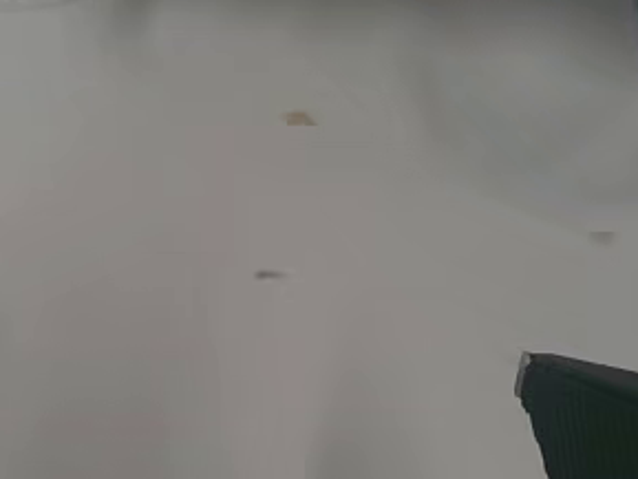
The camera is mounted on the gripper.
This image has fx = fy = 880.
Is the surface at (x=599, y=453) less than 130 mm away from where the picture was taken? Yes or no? yes
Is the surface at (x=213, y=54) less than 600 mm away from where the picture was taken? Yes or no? yes
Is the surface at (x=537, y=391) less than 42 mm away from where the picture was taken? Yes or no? no
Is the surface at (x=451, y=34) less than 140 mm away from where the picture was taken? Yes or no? no
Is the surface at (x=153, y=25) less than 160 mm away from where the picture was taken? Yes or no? no
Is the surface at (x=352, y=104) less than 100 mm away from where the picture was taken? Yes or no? no
